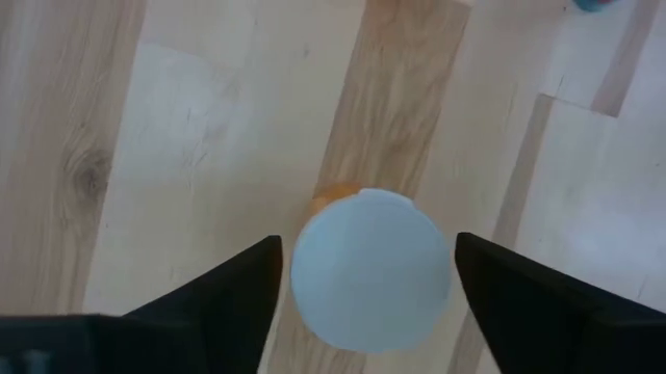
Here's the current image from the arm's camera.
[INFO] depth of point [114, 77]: 13.7 centimetres
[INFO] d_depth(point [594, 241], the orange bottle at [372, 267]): 8.0 centimetres
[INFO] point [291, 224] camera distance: 15.3 centimetres
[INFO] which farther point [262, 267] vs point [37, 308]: point [37, 308]
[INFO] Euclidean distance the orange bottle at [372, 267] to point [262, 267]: 2.9 centimetres
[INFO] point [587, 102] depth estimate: 16.0 centimetres
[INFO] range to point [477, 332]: 16.9 centimetres
